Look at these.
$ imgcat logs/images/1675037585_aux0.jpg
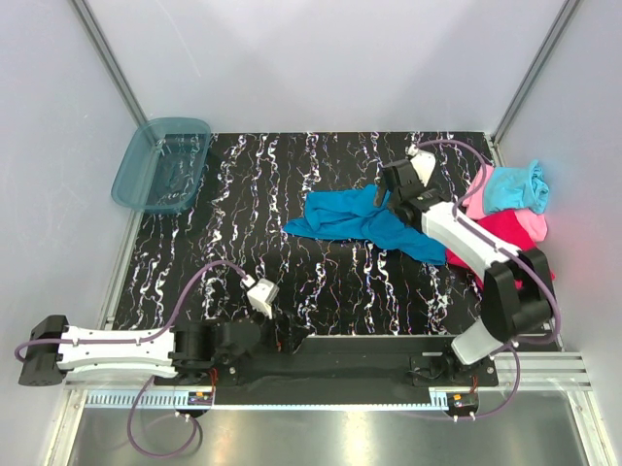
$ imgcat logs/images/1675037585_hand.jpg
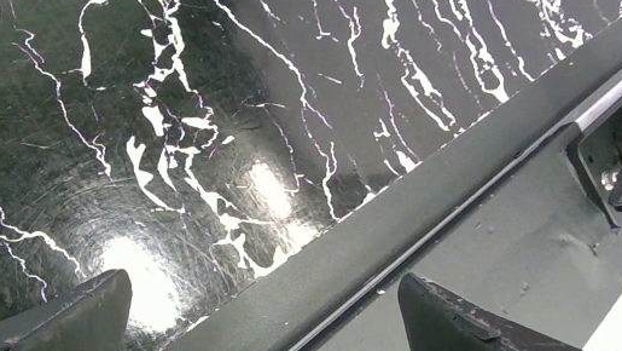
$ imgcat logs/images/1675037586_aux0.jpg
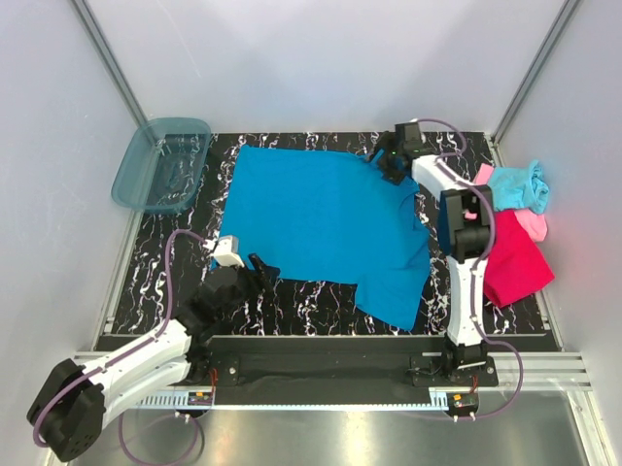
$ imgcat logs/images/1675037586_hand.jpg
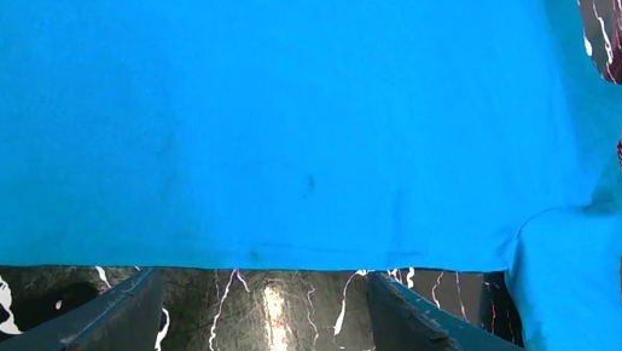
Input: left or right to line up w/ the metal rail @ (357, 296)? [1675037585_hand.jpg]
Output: right
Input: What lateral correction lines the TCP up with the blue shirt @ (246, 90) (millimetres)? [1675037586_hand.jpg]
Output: left: 12 millimetres
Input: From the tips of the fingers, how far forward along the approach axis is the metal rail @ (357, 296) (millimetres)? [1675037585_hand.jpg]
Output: about 50 millimetres
